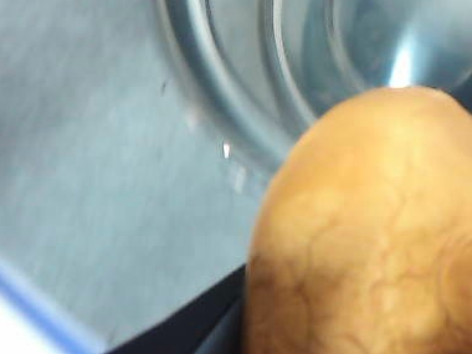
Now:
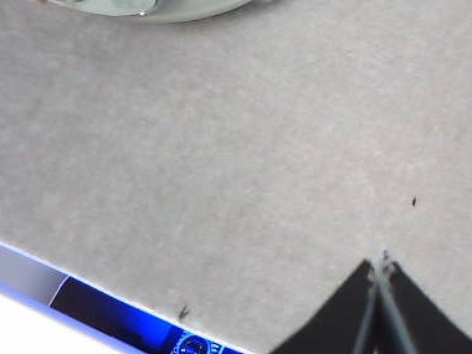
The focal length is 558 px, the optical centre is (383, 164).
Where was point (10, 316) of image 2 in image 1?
out of view
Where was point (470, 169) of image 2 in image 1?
out of view
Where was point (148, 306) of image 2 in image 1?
out of view
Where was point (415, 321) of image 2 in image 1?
on the gripper
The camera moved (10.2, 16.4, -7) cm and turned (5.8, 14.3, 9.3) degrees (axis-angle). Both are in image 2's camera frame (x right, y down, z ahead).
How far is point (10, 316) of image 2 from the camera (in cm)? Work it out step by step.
Match in image 1: out of view, so can't triangulate
Estimated depth: about 34.9 cm
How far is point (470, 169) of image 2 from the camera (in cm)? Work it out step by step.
Match in image 1: out of view, so can't triangulate
Estimated depth: about 38.6 cm
